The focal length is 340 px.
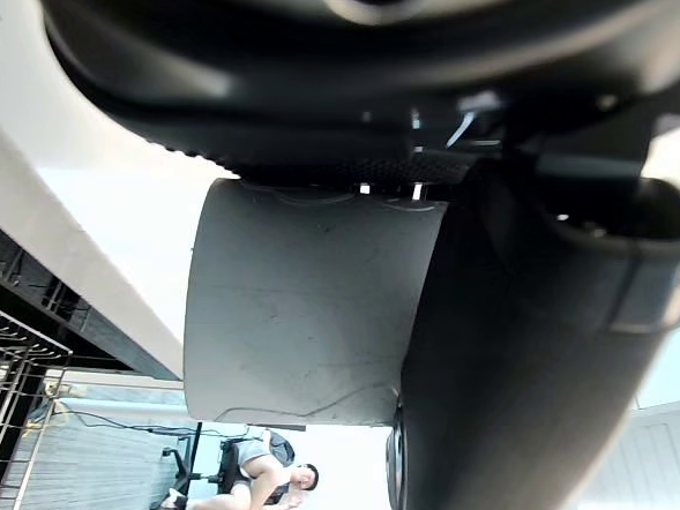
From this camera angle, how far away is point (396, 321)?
0.251 feet

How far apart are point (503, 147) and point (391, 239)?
0.034 m

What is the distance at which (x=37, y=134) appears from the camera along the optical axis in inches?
6.86

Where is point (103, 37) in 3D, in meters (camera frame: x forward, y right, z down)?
(0.046, -0.030, -0.027)

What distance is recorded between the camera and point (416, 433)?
63 mm

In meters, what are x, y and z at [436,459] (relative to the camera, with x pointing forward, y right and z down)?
(0.058, 0.017, 0.036)

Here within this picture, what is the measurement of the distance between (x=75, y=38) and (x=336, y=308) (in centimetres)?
6.0

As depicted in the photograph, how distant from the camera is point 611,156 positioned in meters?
0.043

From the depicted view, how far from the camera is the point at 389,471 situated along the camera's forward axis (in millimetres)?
79

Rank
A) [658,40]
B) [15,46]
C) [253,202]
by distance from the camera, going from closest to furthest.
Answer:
[658,40]
[253,202]
[15,46]

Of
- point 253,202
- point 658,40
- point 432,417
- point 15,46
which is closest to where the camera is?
point 658,40

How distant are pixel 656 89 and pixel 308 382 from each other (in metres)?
0.075

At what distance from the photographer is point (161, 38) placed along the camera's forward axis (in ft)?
0.148

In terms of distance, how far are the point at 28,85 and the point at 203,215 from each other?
0.513ft

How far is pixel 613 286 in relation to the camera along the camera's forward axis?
0.039 meters

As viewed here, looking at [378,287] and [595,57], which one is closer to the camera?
[595,57]

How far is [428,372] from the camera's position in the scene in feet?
0.203

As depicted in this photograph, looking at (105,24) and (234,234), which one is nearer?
(105,24)

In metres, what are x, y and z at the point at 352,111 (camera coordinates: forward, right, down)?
(0.051, 0.002, -0.020)

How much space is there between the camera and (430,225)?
7.9 cm

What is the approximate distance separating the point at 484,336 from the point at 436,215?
3.7 cm

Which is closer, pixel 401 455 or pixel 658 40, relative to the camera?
pixel 658 40
